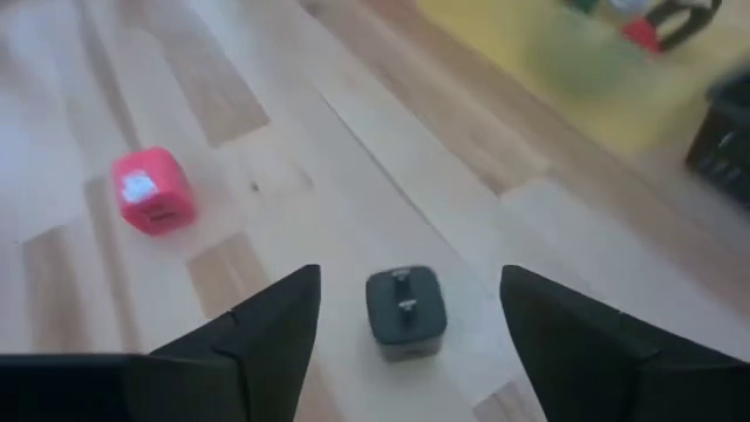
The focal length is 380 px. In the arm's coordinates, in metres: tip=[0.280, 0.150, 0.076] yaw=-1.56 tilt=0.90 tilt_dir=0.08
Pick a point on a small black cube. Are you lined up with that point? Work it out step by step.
Small black cube: pixel (404, 297)
Where the gripper would land if lowered straight down: (411, 324)
Error right in the picture ≈ -0.002 m
Error up in the picture ≈ 0.011 m
Picture right, in the arm's axes = (cos(yaw), sin(yaw)) = (cos(-1.56), sin(-1.56)) = (0.011, -1.000)
Picture up, in the arm's axes = (-sin(yaw), cos(yaw)) = (1.000, 0.011)
Move = error right × picture right + error up × picture up = -0.002 × (0.011, -1.000) + 0.011 × (1.000, 0.011) = (0.011, 0.002) m
Goal = tip + move = (0.280, 0.150) + (0.011, 0.002) = (0.291, 0.152) m
Length of the move = √(0.011² + 0.002²) = 0.011 m
Lined up (within 0.02 m)? 0.011 < 0.02, so yes
